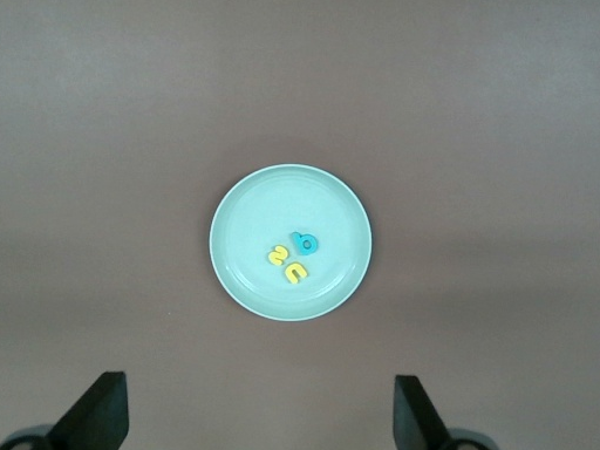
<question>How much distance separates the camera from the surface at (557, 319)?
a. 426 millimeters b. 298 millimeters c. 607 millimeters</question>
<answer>c.</answer>
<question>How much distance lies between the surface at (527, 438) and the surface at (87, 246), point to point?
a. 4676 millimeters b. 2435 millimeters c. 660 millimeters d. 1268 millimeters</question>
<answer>c.</answer>
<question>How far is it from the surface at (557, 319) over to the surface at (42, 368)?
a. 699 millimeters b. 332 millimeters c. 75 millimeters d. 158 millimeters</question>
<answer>a.</answer>
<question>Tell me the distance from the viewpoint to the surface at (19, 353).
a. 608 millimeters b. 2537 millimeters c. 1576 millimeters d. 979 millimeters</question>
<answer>a.</answer>
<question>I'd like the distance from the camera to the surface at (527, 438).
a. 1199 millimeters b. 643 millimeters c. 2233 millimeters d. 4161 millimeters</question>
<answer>b.</answer>
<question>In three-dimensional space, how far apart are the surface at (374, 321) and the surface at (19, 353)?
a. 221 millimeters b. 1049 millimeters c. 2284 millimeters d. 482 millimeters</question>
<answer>d.</answer>
